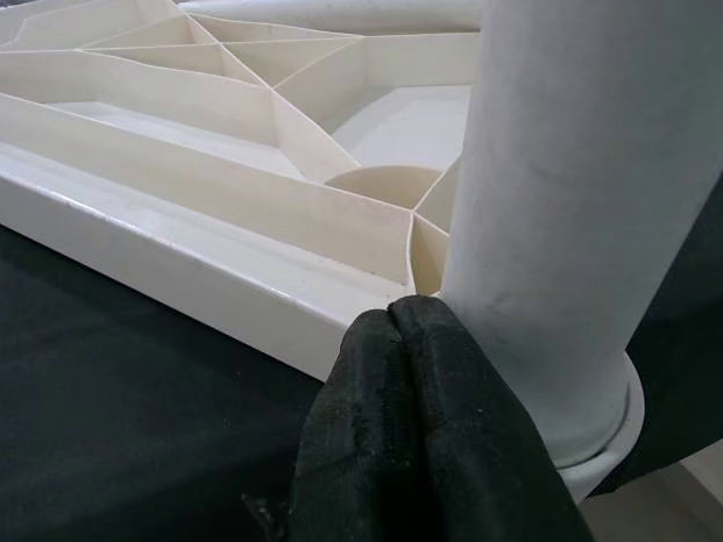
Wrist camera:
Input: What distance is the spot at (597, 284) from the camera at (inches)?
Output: 2.9
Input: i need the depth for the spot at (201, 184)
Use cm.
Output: 18.1
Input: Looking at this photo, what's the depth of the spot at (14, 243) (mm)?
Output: 210
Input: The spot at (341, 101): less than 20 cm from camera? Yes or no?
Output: no
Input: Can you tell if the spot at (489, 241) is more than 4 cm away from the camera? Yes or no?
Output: yes
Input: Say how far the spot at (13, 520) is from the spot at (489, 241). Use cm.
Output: 14.1
